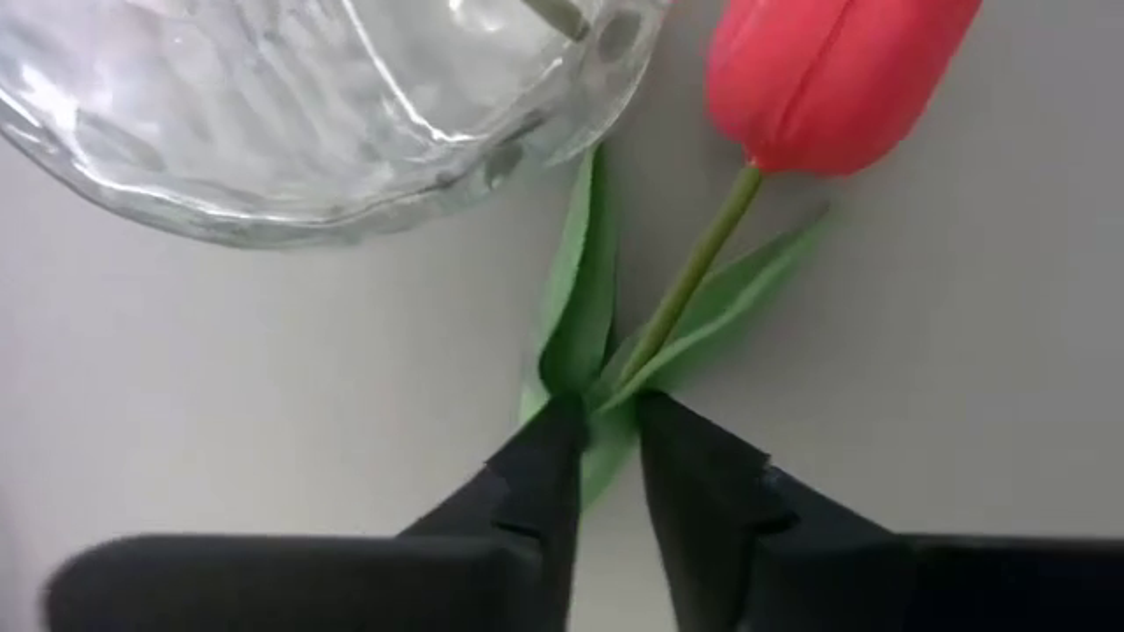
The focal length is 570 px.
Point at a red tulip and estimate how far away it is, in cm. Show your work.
Position in the image: (835, 79)
Edges: (706, 87), (935, 87)
Span in pixels = 935 - 706 = 229 px
True span ≈ 3.4 cm
Depth = focal length * true span / span in pixels = 570 * 3.4 / 229 = 8.5 cm
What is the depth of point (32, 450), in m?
0.147
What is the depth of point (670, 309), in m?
0.105
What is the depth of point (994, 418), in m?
0.103
